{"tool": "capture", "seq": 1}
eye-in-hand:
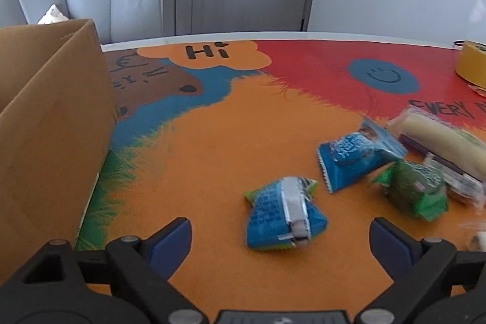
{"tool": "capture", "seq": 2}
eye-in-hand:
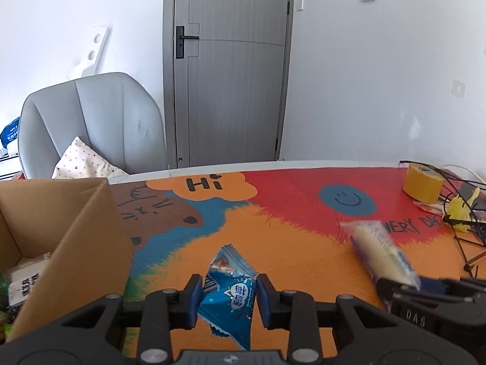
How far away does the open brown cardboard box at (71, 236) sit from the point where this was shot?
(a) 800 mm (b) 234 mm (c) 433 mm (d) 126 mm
d

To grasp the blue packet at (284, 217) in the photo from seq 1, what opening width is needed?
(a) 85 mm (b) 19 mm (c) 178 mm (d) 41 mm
d

